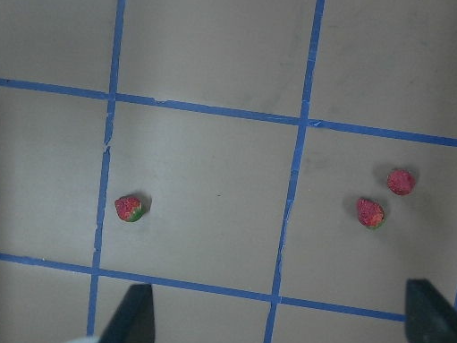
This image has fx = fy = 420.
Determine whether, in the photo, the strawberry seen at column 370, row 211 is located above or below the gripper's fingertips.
In the photo, the strawberry seen at column 370, row 211 is above the gripper's fingertips.
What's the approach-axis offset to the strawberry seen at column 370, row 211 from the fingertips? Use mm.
Something like 338 millimeters.
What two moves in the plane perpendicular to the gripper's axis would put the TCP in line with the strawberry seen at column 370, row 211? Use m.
The gripper should go 0.136 meters right and 0.062 meters down.
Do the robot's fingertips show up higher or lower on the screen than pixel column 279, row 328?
The robot's fingertips are higher in the 2D image.
